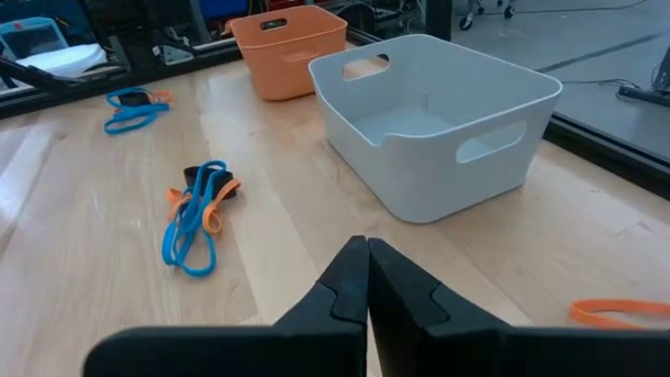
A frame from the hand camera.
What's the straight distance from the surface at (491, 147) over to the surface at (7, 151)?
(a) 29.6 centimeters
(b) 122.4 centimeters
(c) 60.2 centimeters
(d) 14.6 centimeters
c
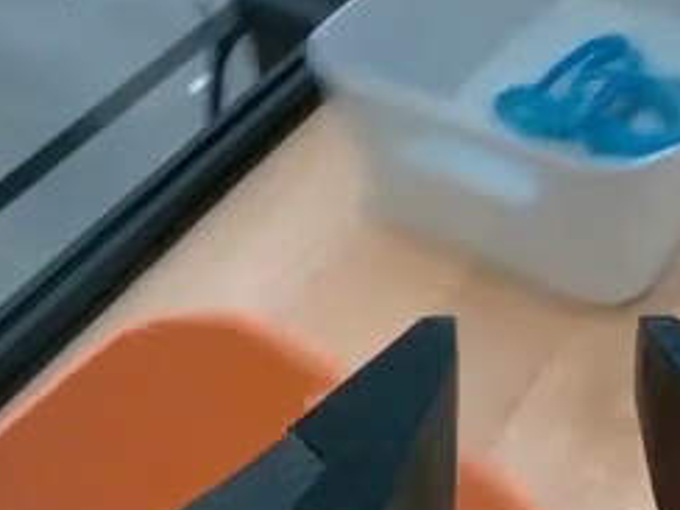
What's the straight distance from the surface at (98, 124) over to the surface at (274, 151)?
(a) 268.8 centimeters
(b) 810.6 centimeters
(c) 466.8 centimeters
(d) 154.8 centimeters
d
